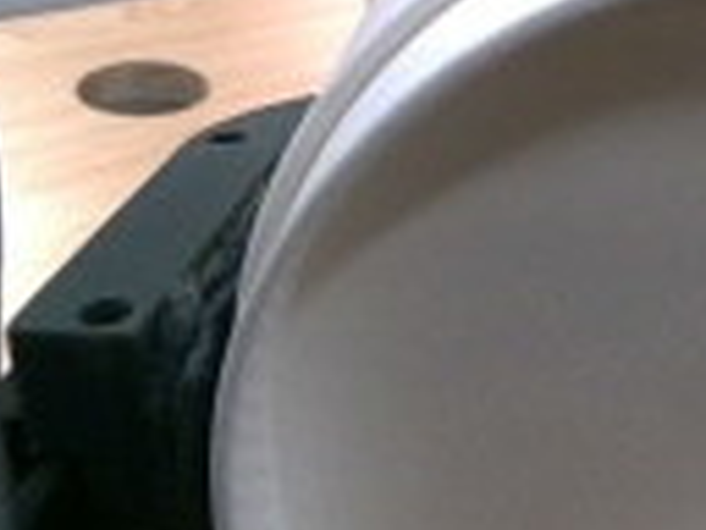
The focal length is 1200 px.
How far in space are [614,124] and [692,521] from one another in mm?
27

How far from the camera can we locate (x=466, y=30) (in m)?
0.069

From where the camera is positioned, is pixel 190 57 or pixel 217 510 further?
pixel 190 57

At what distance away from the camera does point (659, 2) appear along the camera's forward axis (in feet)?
0.220

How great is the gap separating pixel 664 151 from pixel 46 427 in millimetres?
43

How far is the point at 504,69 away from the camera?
0.070m

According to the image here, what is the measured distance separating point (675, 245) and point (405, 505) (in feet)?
0.082

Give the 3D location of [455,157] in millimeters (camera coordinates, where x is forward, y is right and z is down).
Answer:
(73, 6, -7)

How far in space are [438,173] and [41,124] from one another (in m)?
0.420

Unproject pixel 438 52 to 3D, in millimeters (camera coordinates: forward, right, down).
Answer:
(69, 5, -12)

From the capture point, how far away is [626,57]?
69mm

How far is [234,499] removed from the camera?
81 millimetres

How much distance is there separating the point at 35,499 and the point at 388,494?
0.021 metres

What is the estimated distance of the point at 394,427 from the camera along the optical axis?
0.080 m

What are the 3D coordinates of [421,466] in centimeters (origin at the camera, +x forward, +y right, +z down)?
(8.1, 0.5, 1.3)

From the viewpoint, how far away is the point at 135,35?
545mm

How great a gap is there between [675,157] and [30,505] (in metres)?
0.044

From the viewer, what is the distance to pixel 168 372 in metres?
0.083

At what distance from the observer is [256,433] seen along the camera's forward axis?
8.0 cm
